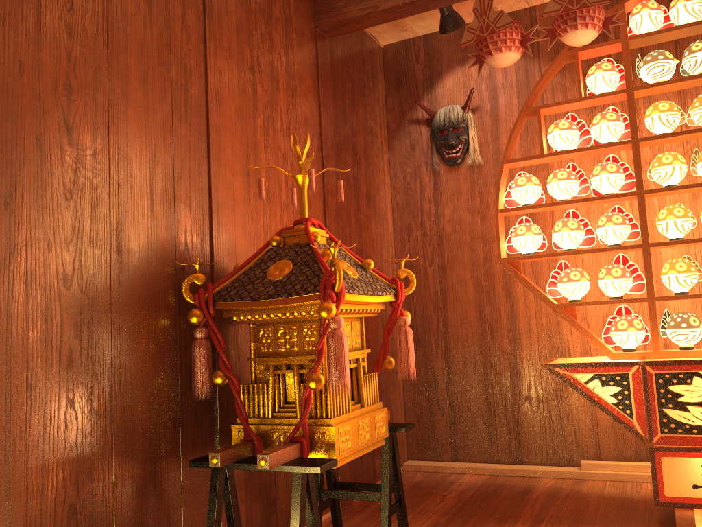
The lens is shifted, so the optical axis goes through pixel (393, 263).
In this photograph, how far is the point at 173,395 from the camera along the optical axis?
6.24ft

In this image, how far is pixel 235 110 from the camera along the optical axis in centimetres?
233

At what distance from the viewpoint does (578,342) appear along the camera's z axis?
3163 mm

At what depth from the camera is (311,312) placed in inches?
73.0

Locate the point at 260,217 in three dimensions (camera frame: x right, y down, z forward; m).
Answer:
(-0.53, -0.18, 2.41)

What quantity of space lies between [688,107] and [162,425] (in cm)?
278

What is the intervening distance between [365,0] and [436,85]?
831mm

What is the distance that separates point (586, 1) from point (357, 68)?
1.40 m

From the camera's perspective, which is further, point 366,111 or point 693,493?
point 366,111

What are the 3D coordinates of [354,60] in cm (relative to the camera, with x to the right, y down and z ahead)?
(-21, -112, 336)

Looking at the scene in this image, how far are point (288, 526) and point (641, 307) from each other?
197 cm

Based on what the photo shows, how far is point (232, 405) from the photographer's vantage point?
2.14m

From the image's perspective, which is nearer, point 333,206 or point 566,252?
point 566,252

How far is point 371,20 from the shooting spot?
293 centimetres

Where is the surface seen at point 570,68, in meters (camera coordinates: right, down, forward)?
(0.96, -1.05, 3.27)

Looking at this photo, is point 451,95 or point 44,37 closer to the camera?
point 44,37

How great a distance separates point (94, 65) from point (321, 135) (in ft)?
4.22

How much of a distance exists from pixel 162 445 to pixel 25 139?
0.95m

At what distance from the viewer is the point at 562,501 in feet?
8.76

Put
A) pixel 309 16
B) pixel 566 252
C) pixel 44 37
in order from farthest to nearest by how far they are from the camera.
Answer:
pixel 309 16
pixel 566 252
pixel 44 37

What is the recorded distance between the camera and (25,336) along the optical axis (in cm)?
147

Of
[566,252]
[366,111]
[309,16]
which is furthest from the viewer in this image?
[366,111]

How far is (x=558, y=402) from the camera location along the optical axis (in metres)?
3.18
